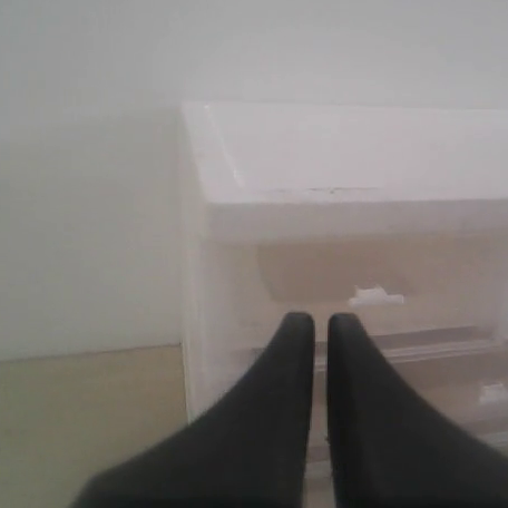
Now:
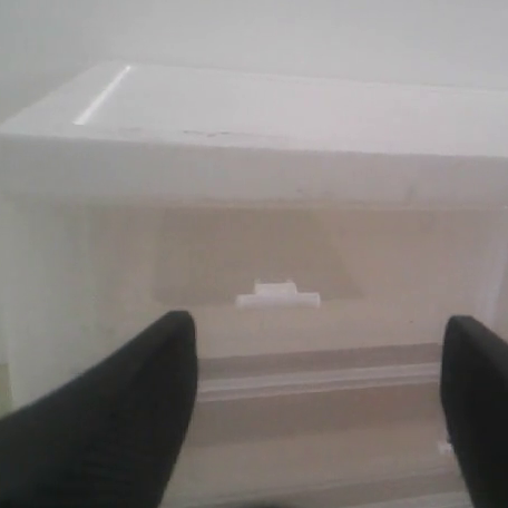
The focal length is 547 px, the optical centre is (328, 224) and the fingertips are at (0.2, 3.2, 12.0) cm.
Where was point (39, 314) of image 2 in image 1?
[215, 314]
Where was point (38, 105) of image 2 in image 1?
[198, 168]
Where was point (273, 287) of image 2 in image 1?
[369, 291]
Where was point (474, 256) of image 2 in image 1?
[502, 263]
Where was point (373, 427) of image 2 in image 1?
[431, 388]
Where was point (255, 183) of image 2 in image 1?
[365, 224]
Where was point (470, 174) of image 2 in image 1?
[505, 209]
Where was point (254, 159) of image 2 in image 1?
[365, 209]
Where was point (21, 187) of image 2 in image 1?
[222, 236]
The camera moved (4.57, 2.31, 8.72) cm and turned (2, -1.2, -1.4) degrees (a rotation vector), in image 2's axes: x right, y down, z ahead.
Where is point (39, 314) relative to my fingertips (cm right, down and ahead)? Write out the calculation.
Match in image 1: (215, 314)
Lens distortion: small
With the camera's turn undone = (215, 314) rotated by (-2, 1.2, 1.4) degrees = (224, 331)
Disparity in x = 224 − 39 = 185 px
Pixels from centre = 224 − 328 = -104 px
Depth = (focal length × move right − pixels from centre × move ahead) / disparity = (547 × 4.57 − (-104) × 8.72) / 185 = (2499.79 − (-906.88)) / 185 = 3406.67 / 185 = 18.4 cm
Right of the camera = (x − centre x) × depth / focal length = (39 − 328) × 18.4 / 547 = -9.7 cm
Down from the camera = (y − centre y) × depth / focal length = (314 − 224) × 18.4 / 547 = 3.0 cm
From the fingertips = (right, down, depth) − fingertips = (-9.7, 3.0, 18.4) − (0.2, 3.2, 12.0) = (-9.9, -0.2, 6.4) cm
Between the fingers? no
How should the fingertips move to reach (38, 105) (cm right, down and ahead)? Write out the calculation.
Match in image 1: (198, 168)
Lens distortion: small
With the camera's turn undone = (198, 168) rotated by (-2, 1.2, 1.4) degrees = (212, 184)
Disparity in x = 212 − 38 = 174 px
Pixels from centre = 212 − 328 = -116 px
Depth = (focal length × move right − pixels from centre × move ahead) / disparity = (547 × 4.57 − (-116) × 8.72) / 174 = (2499.79 − (-1011.52)) / 174 = 3511.31 / 174 = 20.2 cm
Right of the camera = (x − centre x) × depth / focal length = (38 − 328) × 20.2 / 547 = -10.7 cm
Down from the camera = (y − centre y) × depth / focal length = (105 − 224) × 20.2 / 547 = -4.4 cm
From the fingertips = (right, down, depth) − fingertips = (-10.7, -4.4, 20.2) − (0.2, 3.2, 12.0) = (-10.9, -7.6, 8.2) cm
Between the fingers? no
